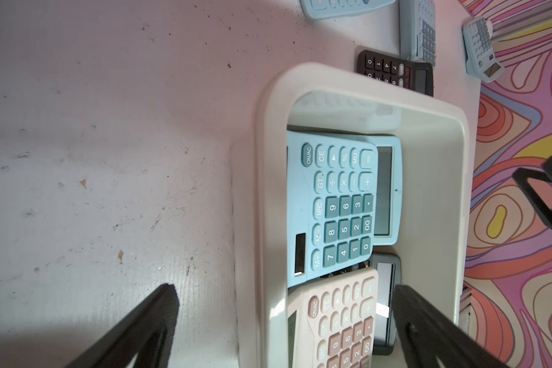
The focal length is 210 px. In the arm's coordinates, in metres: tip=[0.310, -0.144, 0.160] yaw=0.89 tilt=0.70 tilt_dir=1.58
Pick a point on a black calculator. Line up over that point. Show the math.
Black calculator: pixel (408, 74)
Where the gripper would land: (291, 293)
Offset right in the picture ≈ 0.295 m
Offset up in the picture ≈ 0.203 m
Picture right, in the arm's axes = (cos(yaw), sin(yaw)) = (cos(0.89), sin(0.89)) = (0.629, 0.777)
Picture up, in the arm's axes = (-sin(yaw), cos(yaw)) = (-0.777, 0.629)
Move = offset right × picture right + offset up × picture up = 0.295 × (0.629, 0.777) + 0.203 × (-0.777, 0.629) = (0.028, 0.357) m
Goal = tip + move = (0.310, -0.144) + (0.028, 0.357) = (0.338, 0.213) m
Length of the move = √(0.028² + 0.357²) = 0.358 m
Already lined up (within 0.02 m)? 0.358 ≥ 0.02, so no
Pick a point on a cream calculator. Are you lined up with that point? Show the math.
Cream calculator: pixel (332, 305)
Where the gripper would land: (291, 293)
Offset right in the picture ≈ 0.083 m
Offset up in the picture ≈ -0.066 m
Picture right, in the arm's axes = (cos(yaw), sin(yaw)) = (cos(0.89), sin(0.89)) = (0.629, 0.777)
Picture up, in the arm's axes = (-sin(yaw), cos(yaw)) = (-0.777, 0.629)
Move = offset right × picture right + offset up × picture up = 0.083 × (0.629, 0.777) + (-0.066) × (-0.777, 0.629) = (0.103, 0.023) m
Goal = tip + move = (0.310, -0.144) + (0.103, 0.023) = (0.413, -0.121) m
Length of the move = √(0.103² + 0.023²) = 0.106 m
Lined up (within 0.02 m)? 0.106 ≥ 0.02, so no
